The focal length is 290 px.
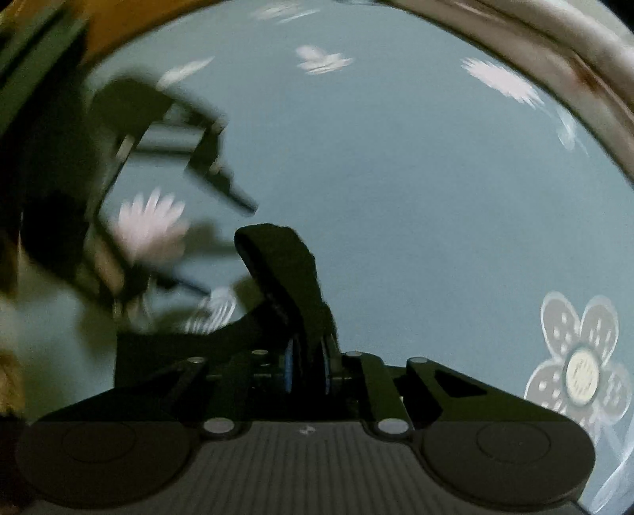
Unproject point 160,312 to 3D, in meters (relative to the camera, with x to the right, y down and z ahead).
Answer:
(-0.146, 0.036, 0.252)

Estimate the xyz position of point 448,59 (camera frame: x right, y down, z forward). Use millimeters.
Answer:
(240, -384, 381)

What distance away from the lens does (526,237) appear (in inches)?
9.63

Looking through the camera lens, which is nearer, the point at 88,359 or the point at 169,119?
the point at 169,119

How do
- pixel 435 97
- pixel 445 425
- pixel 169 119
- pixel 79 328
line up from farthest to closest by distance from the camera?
1. pixel 435 97
2. pixel 79 328
3. pixel 169 119
4. pixel 445 425

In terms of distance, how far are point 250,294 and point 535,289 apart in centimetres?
26.7

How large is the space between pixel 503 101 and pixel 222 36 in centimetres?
60.1

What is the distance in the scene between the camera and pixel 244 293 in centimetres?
25.1

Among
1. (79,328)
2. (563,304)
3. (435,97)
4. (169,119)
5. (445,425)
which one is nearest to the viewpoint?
(445,425)

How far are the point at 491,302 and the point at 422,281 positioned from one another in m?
0.069

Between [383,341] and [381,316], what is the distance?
0.021 metres

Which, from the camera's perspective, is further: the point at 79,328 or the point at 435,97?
the point at 435,97

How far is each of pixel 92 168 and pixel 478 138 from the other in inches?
15.42

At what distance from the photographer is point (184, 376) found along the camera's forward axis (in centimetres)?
8.2

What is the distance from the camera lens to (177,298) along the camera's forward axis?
10.08 inches

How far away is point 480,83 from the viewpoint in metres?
0.349

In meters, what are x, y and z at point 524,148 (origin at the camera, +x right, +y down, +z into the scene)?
(0.277, -0.166, 0.290)

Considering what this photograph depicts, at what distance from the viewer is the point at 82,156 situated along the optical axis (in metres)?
0.117

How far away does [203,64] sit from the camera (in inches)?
17.12

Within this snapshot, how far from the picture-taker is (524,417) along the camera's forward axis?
52 mm

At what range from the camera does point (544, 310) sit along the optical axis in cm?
21.5

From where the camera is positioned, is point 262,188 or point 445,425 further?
point 262,188

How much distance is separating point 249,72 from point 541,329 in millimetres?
533
